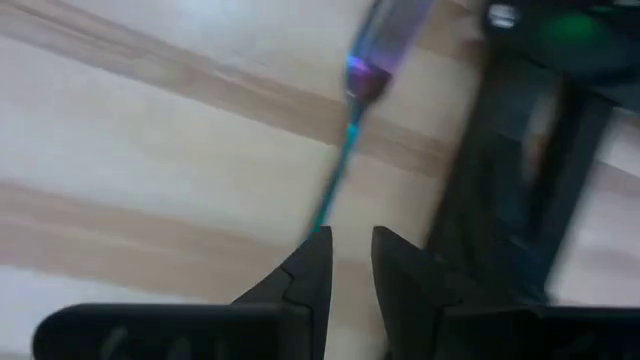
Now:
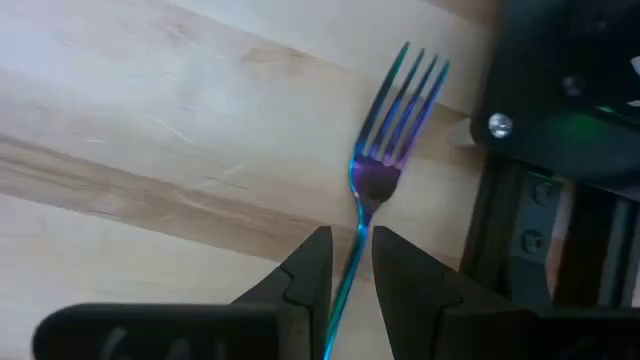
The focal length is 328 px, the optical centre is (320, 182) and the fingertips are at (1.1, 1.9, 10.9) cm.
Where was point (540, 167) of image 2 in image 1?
[533, 59]
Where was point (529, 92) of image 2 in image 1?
out of view
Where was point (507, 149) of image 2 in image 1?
[506, 39]
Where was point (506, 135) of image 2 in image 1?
[507, 25]
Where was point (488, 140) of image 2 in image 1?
[490, 30]
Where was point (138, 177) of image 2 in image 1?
[176, 49]
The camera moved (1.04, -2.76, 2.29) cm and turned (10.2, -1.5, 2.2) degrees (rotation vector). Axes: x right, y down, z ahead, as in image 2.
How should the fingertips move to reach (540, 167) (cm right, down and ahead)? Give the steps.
Match in image 1: (533, 59)
Lens distortion: small
Corrected for the turn = (533, 59) rotated by (-10.2, 1.5, -2.2) degrees = (530, 113)
Disparity in y = 113 - 167 = -54 px
Pixels from centre = 113 - 182 = -69 px
Depth = (focal length × move down - pixels from centre × move ahead) / disparity = (328 × (-2.76) - (-69) × 2.29) / (-54) = (-905.28 - (-158.01)) / (-54) = -747.27 / (-54) = 13.8 cm
Right of the camera = (x - centre x) × depth / focal length = (540 - 320) × 13.8 / 328 = 9.3 cm
Down from the camera = (y - centre y) × depth / focal length = (167 - 182) × 13.8 / 328 = -0.6 cm
From the fingertips = (right, down, depth) - fingertips = (9.3, -0.6, 13.8) - (1.1, 1.9, 10.9) = (8.2, -2.5, 2.9) cm
Is that point where the fingertips would close? no
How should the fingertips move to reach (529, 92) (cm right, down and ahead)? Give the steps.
Match in image 1: out of view, so can't triangulate
Estimated depth ≈ 13.1 cm
Right of the camera = (x - centre x) × depth / focal length = (529 - 320) × 13.1 / 328 = 8.3 cm
Down from the camera = (y - centre y) × depth / focal length = (92 - 182) × 13.1 / 328 = -3.6 cm
From the fingertips = (right, down, depth) - fingertips = (8.3, -3.6, 13.1) - (1.1, 1.9, 10.9) = (7.2, -5.5, 2.2) cm
Is that point where the fingertips would close? no
